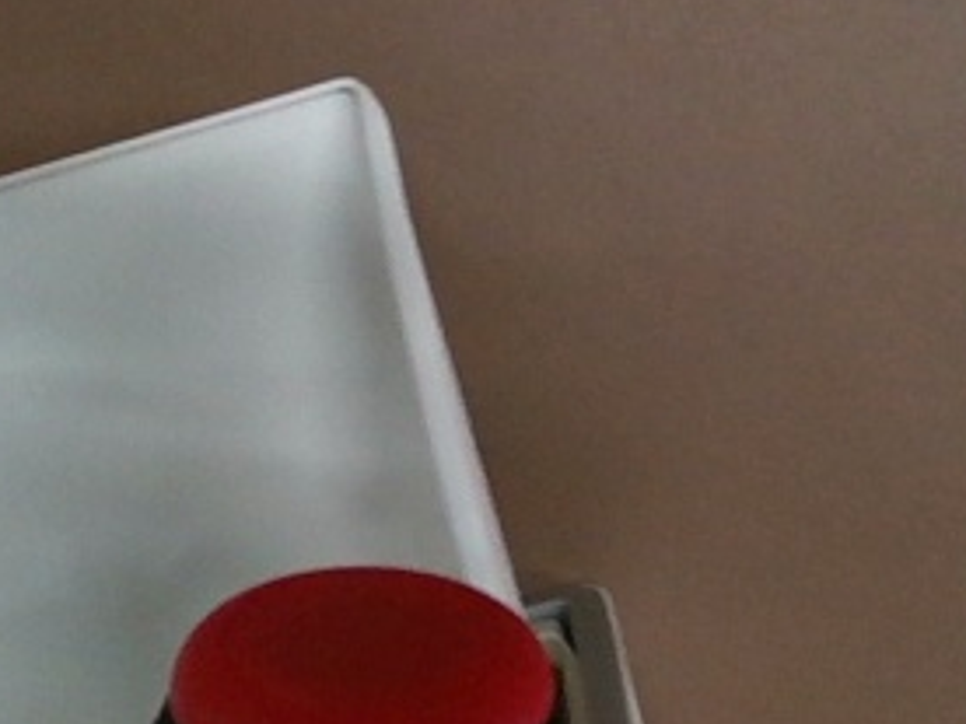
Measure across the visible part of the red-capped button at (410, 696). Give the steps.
Actual size ≈ 3.8 cm
Opposite edges: (173, 696), (551, 696)
Apparent size = 551 − 173 = 378 px
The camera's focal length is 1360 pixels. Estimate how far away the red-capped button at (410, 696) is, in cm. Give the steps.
Distance = focal length × actual size / apparent size = 1360 × 3.8 / 378 = 13.7 cm
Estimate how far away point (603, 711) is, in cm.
39.0
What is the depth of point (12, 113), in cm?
42.2
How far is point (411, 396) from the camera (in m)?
0.283
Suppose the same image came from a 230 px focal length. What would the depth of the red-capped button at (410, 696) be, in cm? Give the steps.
Distance = focal length × actual size / apparent size = 230 × 3.8 / 378 = 2.3 cm
